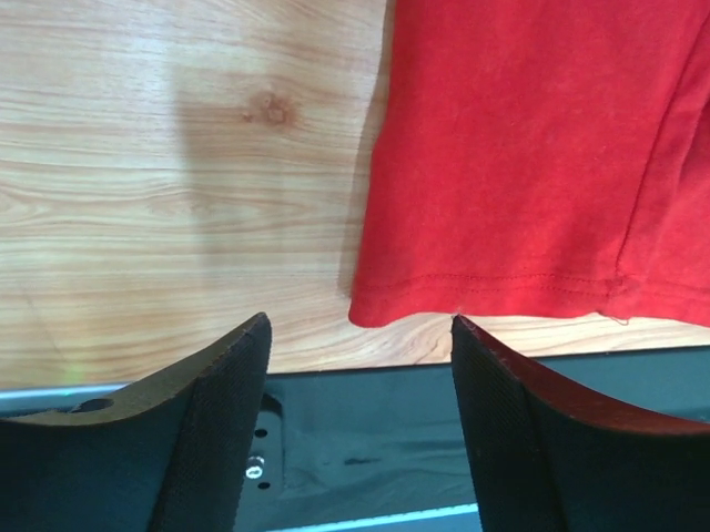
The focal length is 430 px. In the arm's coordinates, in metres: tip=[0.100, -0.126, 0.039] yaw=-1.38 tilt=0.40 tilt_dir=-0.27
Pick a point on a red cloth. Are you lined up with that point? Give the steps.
Red cloth: at (540, 177)
Spot straight below the gripper: (348, 291)
Error right in the picture: about 0.076 m
Error up in the picture: about 0.041 m
Picture right, in the arm's axes = (cos(yaw), sin(yaw)) = (cos(-1.38), sin(-1.38)) = (0.190, -0.982)
Picture up, in the arm's axes = (-sin(yaw), cos(yaw)) = (0.982, 0.190)
Move = error right * picture right + error up * picture up = 0.076 * (0.190, -0.982) + 0.041 * (0.982, 0.190) = (0.055, -0.067) m
Goal = tip + move = (0.100, -0.126) + (0.055, -0.067) = (0.155, -0.193) m
Distance to move = sqrt(0.055^2 + (-0.067)^2) = 0.087 m
Lined up (within 0.02 m)? 0.087 >= 0.02, so no
